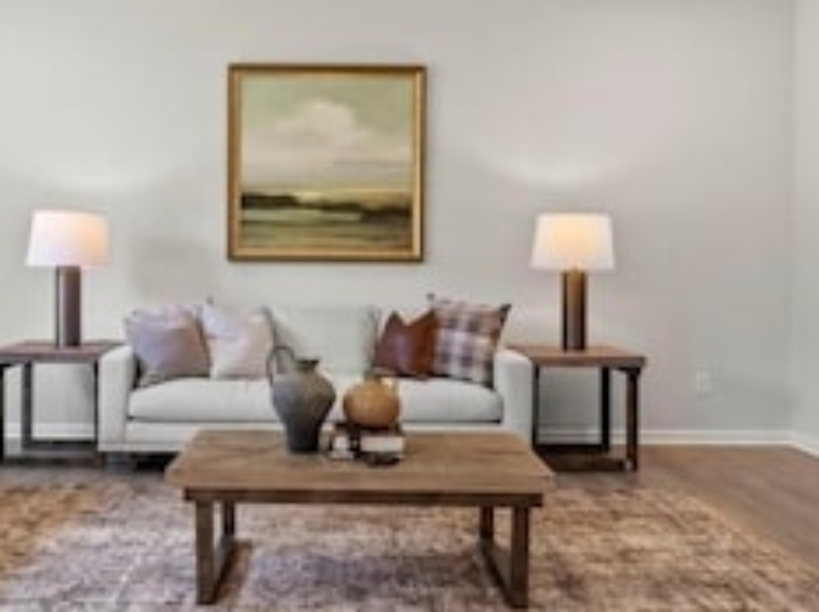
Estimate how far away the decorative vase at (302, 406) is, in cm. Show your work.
Opposite edges: (293, 349), (293, 453)
Actual span ~ 34.2 cm
Span in the image = 453 - 349 = 104 px
Focal length ~ 970 px
Distance = focal length * actual span / span in the image = 970 * 34.2 / 104 = 319.0 cm
